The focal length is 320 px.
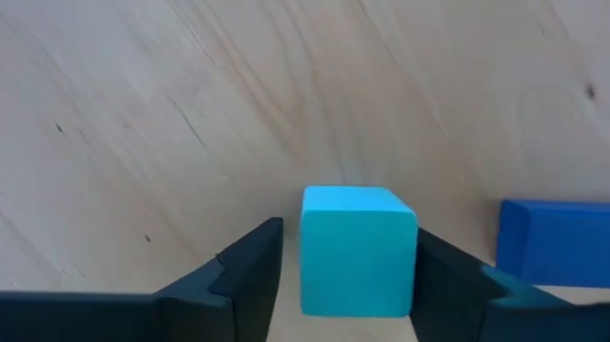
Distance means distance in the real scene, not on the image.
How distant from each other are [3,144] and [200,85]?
8.1 cm

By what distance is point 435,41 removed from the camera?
4.45 inches

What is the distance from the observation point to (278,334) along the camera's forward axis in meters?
0.127

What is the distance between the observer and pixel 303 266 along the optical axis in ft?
0.262

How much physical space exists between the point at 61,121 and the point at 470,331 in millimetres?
148

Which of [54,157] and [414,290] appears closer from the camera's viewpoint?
[414,290]

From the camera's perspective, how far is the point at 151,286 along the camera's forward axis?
0.128 m

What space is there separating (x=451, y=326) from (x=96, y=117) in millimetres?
134

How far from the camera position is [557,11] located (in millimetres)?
110

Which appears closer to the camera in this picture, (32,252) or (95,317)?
(95,317)

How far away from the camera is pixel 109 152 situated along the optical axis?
0.123 metres

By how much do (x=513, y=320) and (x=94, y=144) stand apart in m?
0.139

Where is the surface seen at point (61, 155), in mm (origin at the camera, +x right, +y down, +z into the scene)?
(-94, -6, 125)

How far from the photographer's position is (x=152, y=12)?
117mm

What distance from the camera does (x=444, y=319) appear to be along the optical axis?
7.1 centimetres

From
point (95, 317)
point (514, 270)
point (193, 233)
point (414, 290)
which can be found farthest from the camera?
point (193, 233)

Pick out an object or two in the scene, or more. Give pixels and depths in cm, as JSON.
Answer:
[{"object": "purple block", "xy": [561, 243], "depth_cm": 10.1}, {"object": "pale teal block", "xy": [356, 250], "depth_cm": 7.9}]

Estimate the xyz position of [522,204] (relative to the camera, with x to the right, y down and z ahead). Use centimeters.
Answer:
(7.3, 1.1, 10.6)
